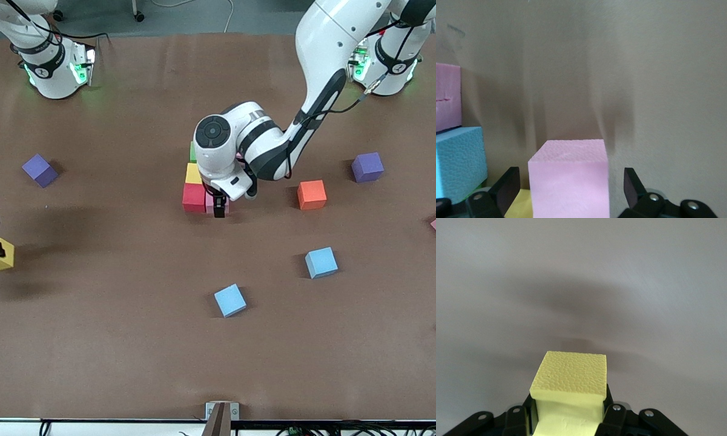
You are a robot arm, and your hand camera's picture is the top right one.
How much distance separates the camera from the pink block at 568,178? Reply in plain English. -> The distance between the camera and the pink block at 568,178 comes out to 13.2 cm.
